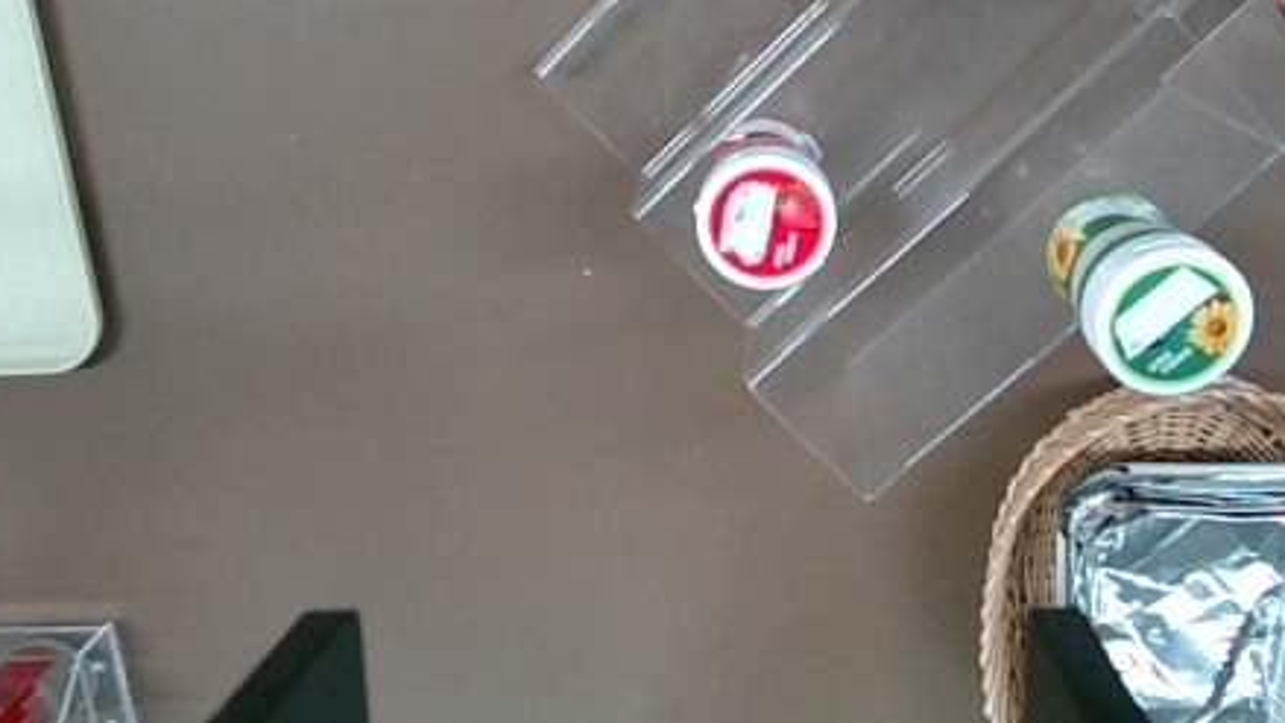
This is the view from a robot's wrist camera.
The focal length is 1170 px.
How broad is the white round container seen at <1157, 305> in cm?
4.8 cm or so.

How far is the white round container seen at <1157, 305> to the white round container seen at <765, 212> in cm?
About 13.6 cm, straight-line.

